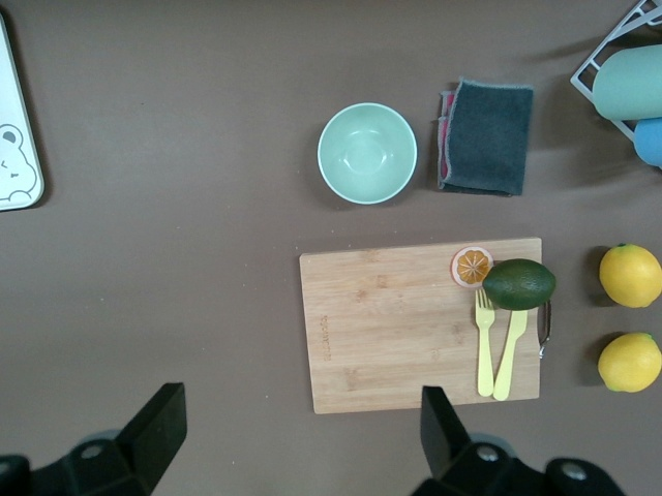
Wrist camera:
### How far sideways must you move the gripper to be aligned with the cutting board at (391, 331) (centimetres)?
right: 9.6 cm

### You're trying to reach the green bowl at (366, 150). Move left or right?
right

### How far to go forward till I'm level with the green bowl (centimetres)?
about 37.9 cm

